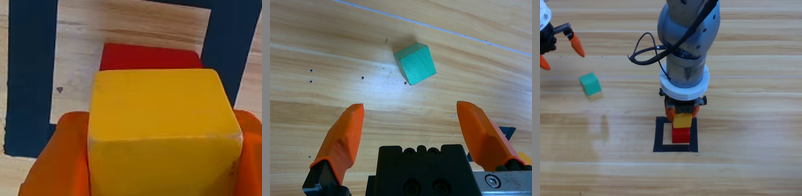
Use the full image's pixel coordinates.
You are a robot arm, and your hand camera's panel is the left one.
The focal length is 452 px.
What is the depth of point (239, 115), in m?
0.137
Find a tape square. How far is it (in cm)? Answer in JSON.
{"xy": [30, 34], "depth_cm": 18.9}
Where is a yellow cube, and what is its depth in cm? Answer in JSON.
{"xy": [162, 142], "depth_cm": 11.6}
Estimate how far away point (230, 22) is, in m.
0.186
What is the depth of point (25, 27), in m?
0.187
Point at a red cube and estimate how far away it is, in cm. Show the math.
Location: (149, 57)
Endpoints: (101, 57), (197, 55)
Span in pixels = √((197 − 101)² + (57 − 55)²) = 96 px
Actual span ≈ 4.1 cm
Depth = focal length × actual span ÷ span in pixels = 452 × 4.1 ÷ 96 = 19.3 cm
